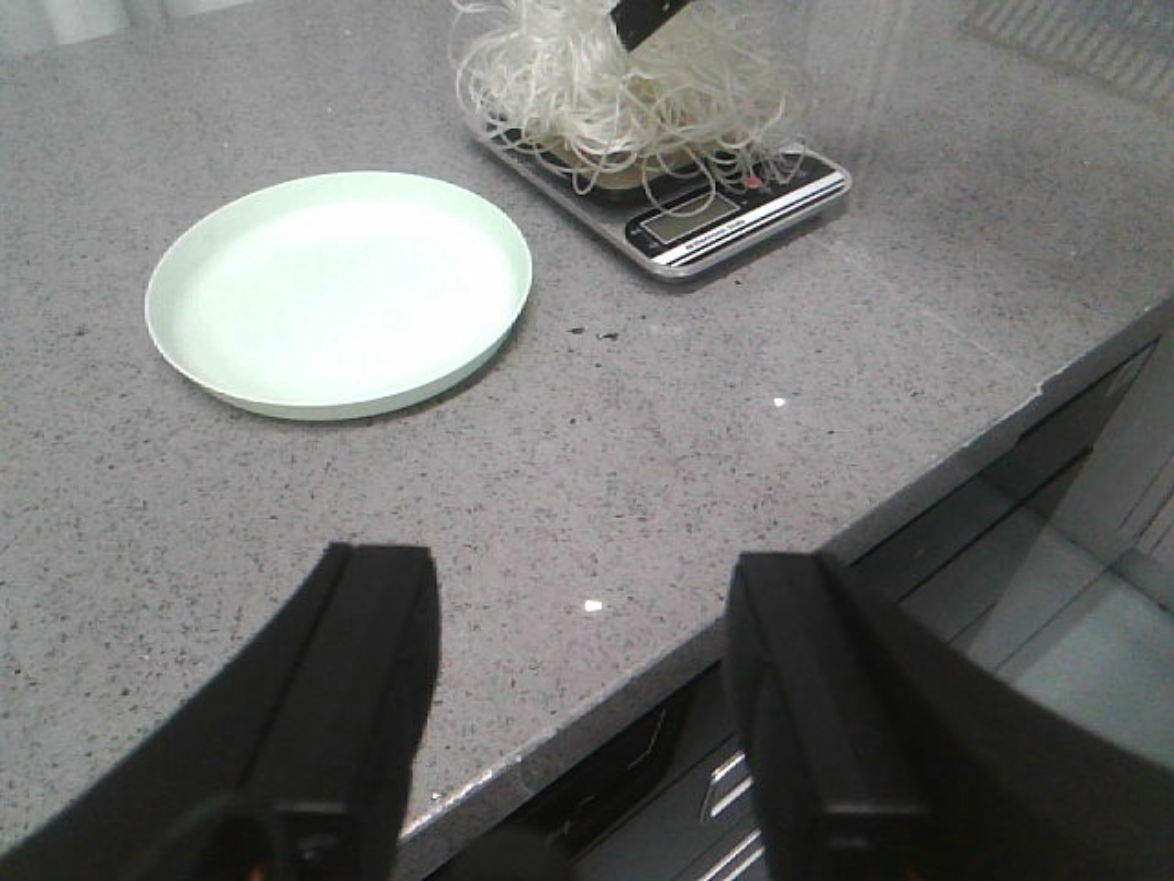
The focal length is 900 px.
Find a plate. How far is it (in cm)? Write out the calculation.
Pixel: (349, 294)
Edges: (147, 296), (525, 296)
Size in the image = 525 - 147 = 378 px
Real size ≈ 17.8 cm
Depth = focal length · real size / size in the image = 900 · 17.8 / 378 = 42.4 cm
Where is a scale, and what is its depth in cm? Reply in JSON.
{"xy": [679, 239], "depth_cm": 46.6}
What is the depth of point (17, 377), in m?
0.417
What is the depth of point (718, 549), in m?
0.356
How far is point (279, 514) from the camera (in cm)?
36.3
